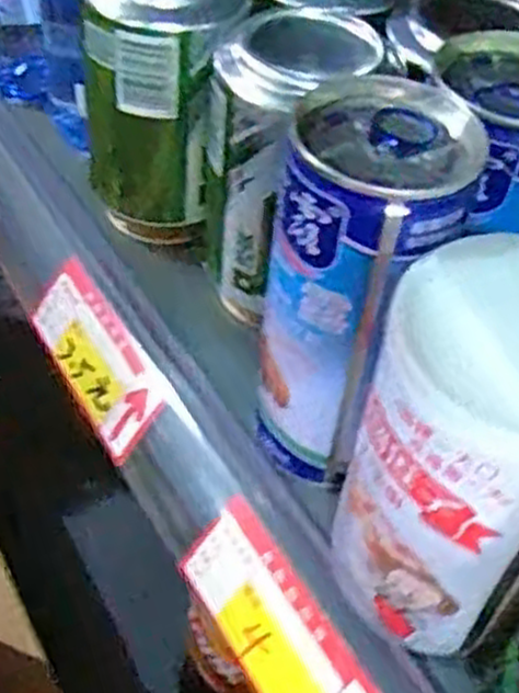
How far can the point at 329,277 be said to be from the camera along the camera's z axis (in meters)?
0.228

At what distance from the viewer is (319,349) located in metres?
0.253

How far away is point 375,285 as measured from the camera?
8.81 inches

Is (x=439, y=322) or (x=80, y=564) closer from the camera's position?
(x=439, y=322)

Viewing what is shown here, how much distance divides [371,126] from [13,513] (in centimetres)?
60.0

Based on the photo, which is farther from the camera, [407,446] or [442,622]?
[442,622]

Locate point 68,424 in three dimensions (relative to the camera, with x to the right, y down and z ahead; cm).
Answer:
(-16.0, 6.5, 72.8)

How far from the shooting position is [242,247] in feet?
1.024

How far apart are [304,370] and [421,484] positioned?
65 millimetres

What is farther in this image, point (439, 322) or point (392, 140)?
point (392, 140)

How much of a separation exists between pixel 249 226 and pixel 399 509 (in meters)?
0.122

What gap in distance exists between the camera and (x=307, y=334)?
0.826ft

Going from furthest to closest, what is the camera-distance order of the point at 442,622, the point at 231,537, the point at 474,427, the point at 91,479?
1. the point at 91,479
2. the point at 231,537
3. the point at 442,622
4. the point at 474,427

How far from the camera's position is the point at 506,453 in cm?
18.8

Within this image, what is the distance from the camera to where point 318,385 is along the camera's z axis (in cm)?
26.6

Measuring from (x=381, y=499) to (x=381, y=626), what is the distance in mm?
56

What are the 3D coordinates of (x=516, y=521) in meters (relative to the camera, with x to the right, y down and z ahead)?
(0.060, 0.040, 0.204)

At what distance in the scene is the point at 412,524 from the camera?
222mm

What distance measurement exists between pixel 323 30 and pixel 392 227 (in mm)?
104

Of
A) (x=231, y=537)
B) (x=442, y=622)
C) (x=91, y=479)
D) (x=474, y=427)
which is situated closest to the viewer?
(x=474, y=427)

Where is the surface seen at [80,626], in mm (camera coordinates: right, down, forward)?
(-152, 236, 748)

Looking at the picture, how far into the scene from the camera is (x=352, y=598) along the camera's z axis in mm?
271

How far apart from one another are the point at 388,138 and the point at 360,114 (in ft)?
0.034
